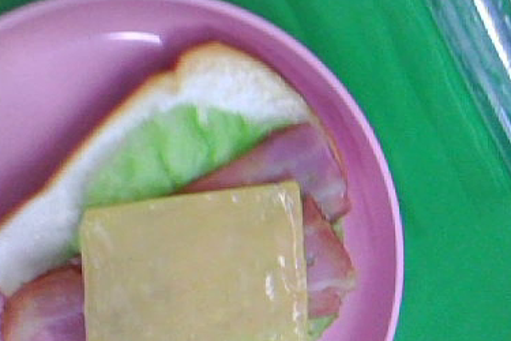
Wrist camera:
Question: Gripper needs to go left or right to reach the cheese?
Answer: With respect to the fingers, the cheese is located on the left.

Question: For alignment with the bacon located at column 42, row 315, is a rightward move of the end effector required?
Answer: No

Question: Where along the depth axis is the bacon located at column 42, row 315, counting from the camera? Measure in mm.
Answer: The bacon located at column 42, row 315 lies at roughly 238 millimeters from the camera.

